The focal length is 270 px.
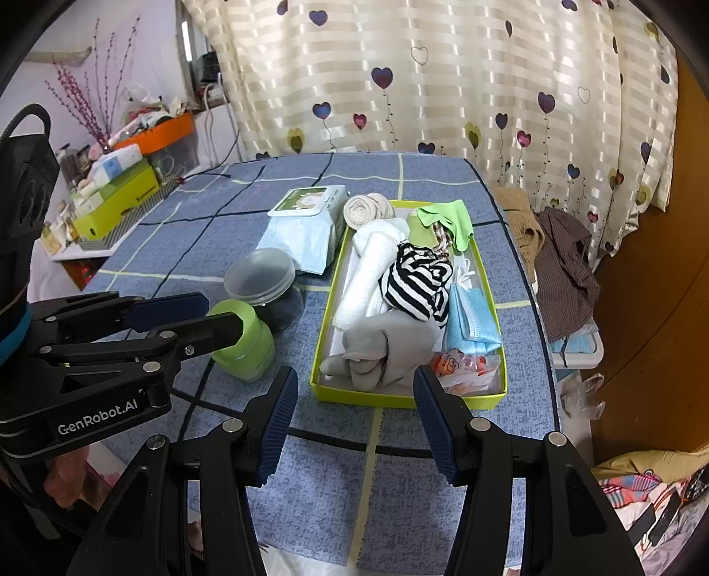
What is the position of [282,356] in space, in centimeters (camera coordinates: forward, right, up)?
(24.8, -6.8, -5.3)

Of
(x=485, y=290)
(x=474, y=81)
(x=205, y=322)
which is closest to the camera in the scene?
(x=205, y=322)

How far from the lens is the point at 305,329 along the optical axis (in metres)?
0.271

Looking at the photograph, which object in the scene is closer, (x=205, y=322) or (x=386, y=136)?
(x=205, y=322)

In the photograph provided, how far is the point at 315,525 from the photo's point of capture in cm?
14.6

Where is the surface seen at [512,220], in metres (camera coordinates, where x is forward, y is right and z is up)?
(0.507, 0.347, 0.177)

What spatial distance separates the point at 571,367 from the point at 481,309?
2.003ft

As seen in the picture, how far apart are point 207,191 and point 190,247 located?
0.243 m

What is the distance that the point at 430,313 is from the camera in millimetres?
211

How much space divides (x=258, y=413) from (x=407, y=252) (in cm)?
19.3

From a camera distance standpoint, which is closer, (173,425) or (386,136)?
(173,425)

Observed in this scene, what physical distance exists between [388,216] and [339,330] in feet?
0.566

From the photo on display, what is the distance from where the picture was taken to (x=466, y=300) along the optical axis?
9.34 inches

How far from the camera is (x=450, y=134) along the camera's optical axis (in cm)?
59.9

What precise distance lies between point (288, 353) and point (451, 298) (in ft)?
0.539

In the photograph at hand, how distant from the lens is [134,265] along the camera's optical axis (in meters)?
0.382

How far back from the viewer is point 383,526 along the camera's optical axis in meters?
0.144

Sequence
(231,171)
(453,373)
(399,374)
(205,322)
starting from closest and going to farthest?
1. (205,322)
2. (453,373)
3. (399,374)
4. (231,171)

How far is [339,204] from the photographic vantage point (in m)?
0.330

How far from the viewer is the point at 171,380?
8.4 centimetres

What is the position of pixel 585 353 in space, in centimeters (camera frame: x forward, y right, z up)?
(54.5, 64.8, -14.6)

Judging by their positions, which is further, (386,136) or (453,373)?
(386,136)

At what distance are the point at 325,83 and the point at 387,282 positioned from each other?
60.8 centimetres
